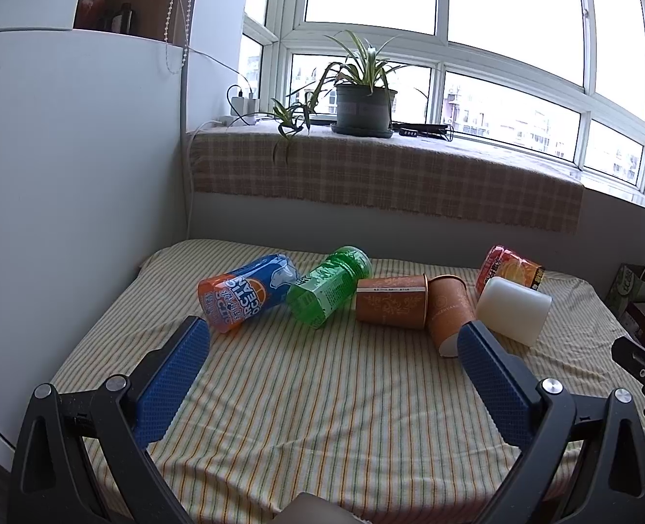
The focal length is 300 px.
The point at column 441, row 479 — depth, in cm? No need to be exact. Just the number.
19

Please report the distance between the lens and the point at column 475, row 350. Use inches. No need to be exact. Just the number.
4

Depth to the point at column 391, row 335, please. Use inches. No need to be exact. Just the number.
14

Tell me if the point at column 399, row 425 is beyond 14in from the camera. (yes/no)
no

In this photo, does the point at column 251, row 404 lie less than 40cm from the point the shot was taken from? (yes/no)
yes

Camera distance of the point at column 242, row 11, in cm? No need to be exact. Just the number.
61

